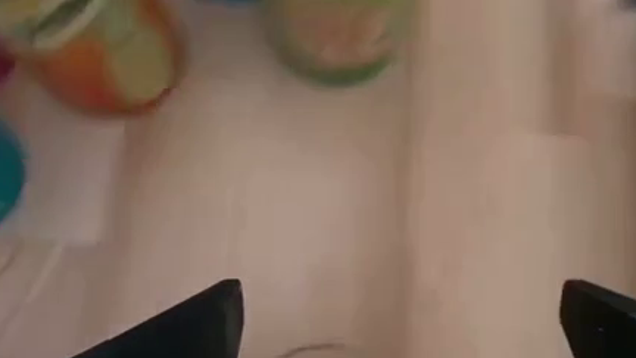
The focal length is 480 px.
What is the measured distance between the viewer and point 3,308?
0.692 ft

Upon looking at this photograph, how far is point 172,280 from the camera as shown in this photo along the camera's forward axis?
0.702 ft

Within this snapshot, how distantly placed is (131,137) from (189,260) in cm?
6.4

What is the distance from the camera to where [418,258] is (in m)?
0.217

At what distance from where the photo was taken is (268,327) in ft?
0.683

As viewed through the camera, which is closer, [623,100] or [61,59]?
[61,59]

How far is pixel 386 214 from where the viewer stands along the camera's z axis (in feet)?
0.731

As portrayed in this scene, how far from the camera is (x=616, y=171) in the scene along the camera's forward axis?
0.229 metres

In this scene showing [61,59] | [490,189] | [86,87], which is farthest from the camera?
[490,189]

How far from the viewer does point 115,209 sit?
223 millimetres

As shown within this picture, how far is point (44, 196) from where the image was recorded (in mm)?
225

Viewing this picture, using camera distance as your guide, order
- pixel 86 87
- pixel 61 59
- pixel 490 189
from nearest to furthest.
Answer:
pixel 61 59 < pixel 86 87 < pixel 490 189

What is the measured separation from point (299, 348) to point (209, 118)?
11.5cm

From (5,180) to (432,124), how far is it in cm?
19.0

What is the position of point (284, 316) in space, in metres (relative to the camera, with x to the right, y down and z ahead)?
(-0.014, 0.061, 0.210)

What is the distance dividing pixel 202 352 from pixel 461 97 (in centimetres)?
19.5

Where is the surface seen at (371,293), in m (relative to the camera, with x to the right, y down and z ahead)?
(0.025, 0.052, 0.212)

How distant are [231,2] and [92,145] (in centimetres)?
9.8

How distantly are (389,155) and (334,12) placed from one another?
2.90 inches

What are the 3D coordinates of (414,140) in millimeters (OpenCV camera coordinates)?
(48, -19, 233)

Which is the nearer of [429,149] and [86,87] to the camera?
[86,87]

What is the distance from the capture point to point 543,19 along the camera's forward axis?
253 mm
